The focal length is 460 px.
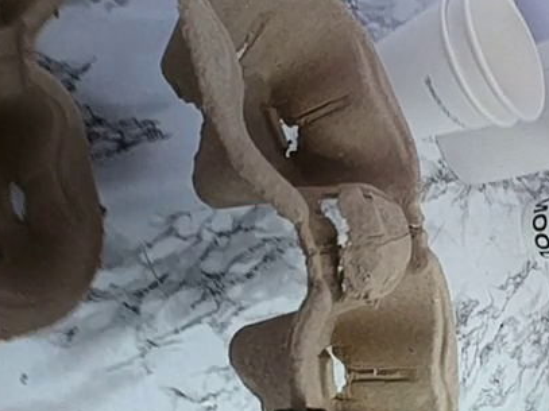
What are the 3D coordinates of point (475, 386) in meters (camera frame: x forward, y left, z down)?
(0.362, -0.179, 0.165)

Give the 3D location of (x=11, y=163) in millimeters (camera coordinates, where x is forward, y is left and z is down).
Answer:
(176, 115, -17)

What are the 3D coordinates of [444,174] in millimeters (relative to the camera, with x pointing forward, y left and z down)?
(373, -146, -26)

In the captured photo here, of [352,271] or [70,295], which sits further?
[70,295]

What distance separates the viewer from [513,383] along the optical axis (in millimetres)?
403

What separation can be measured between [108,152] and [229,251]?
84 millimetres

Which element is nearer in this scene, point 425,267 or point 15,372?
point 425,267

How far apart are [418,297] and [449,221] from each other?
0.234 metres

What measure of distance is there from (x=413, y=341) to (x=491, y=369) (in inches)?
11.34

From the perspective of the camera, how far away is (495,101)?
0.211 metres

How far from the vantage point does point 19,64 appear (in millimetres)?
155

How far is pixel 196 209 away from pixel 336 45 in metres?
0.116

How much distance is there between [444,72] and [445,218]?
0.176 metres

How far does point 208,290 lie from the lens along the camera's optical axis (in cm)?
23.9

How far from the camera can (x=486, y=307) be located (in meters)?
0.385

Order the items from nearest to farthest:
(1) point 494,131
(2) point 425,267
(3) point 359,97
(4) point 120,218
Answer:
(2) point 425,267 → (3) point 359,97 → (4) point 120,218 → (1) point 494,131

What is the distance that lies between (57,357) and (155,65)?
6.34 inches

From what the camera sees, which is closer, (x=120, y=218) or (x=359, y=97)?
(x=359, y=97)

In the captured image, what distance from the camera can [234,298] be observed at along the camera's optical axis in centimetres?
24.7

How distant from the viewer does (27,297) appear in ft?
0.488

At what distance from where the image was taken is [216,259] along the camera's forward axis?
9.62 inches

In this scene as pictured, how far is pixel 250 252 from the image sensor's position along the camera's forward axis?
10.11 inches

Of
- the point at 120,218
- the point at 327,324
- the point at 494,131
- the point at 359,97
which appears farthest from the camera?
the point at 494,131
